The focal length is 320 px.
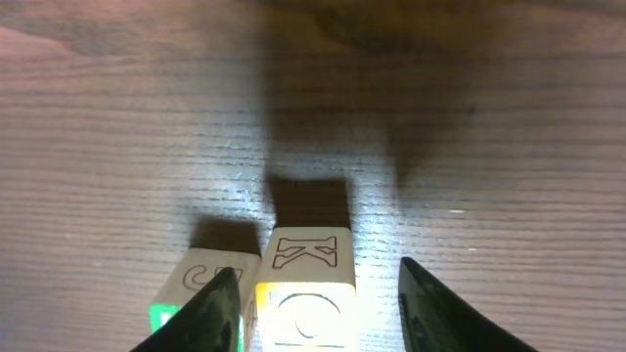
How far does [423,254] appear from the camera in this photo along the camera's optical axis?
0.119 metres

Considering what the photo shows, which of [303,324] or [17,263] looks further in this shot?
[17,263]

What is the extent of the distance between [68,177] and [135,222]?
29 millimetres

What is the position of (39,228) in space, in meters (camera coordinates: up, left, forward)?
(-0.022, 0.110, 0.128)

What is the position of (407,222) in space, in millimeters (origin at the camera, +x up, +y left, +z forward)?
(-17, -35, 114)

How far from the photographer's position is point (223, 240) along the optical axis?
0.405ft

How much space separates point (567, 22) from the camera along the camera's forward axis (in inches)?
3.44

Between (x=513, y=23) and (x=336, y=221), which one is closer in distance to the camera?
(x=513, y=23)

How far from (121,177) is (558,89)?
148mm

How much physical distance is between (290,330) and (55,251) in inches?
4.29

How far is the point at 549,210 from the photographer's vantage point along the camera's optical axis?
108mm

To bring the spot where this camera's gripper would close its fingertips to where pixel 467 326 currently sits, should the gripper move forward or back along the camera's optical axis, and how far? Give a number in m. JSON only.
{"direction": "back", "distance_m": 0.036}

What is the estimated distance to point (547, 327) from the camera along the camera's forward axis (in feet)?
0.416

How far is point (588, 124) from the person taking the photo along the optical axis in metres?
0.097

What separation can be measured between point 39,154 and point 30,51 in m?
0.037

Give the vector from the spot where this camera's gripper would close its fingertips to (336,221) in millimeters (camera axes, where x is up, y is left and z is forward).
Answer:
(18, -10, 22)

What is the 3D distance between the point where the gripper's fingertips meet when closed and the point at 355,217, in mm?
33

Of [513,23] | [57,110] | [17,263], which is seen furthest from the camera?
[17,263]

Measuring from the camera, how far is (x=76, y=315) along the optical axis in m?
0.146

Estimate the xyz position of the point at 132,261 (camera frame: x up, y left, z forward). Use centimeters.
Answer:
(-3.6, 7.4, 13.1)

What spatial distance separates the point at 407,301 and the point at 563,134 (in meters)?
0.072

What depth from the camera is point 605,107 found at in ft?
0.311

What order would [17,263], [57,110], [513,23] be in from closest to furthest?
[513,23], [57,110], [17,263]

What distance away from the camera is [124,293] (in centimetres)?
13.8

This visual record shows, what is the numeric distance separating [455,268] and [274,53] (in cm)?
10.1

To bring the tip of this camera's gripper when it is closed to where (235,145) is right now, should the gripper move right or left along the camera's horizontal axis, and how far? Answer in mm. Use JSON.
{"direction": "left", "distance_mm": 25}

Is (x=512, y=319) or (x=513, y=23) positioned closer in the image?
(x=513, y=23)
